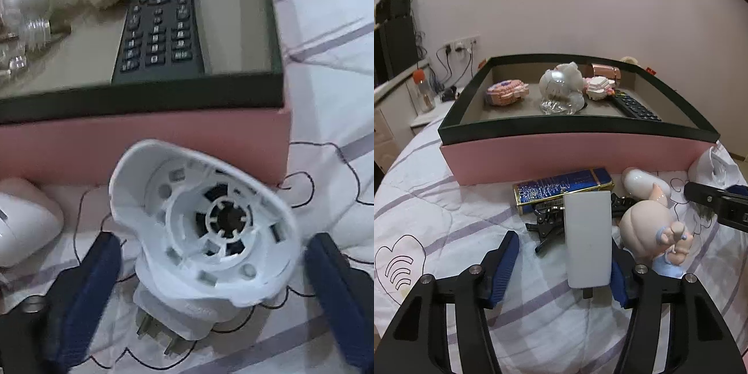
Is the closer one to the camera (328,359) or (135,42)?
(328,359)

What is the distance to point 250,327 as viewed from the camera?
10.8 centimetres

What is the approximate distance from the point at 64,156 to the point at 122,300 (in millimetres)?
61

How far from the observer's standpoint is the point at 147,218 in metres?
0.101

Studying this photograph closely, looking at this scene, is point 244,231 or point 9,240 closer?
point 244,231

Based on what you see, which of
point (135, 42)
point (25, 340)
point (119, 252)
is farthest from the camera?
point (135, 42)

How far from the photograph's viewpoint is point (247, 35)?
170 millimetres

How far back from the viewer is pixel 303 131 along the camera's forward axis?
138 millimetres

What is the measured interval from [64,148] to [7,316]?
0.069 metres

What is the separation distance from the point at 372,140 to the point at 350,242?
49 millimetres

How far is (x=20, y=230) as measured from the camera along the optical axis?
126mm

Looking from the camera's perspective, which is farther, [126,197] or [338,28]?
[338,28]

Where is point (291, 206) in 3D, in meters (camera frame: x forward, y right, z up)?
(0.124, 0.040, -0.008)

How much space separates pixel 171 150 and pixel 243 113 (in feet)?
0.078

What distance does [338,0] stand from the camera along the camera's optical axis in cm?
17.6

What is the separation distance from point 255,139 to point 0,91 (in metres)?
0.182

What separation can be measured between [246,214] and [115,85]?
0.181 feet

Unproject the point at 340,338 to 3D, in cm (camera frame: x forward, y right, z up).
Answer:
(7.7, 4.1, -4.3)

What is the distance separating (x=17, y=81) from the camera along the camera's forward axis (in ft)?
0.640

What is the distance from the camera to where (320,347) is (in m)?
0.099

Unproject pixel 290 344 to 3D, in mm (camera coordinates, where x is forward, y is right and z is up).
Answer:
(102, 35, -56)

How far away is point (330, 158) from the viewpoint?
12.9cm

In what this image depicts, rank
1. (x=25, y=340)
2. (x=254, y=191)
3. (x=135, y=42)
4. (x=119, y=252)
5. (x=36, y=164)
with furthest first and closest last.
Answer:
(x=135, y=42) → (x=36, y=164) → (x=119, y=252) → (x=254, y=191) → (x=25, y=340)
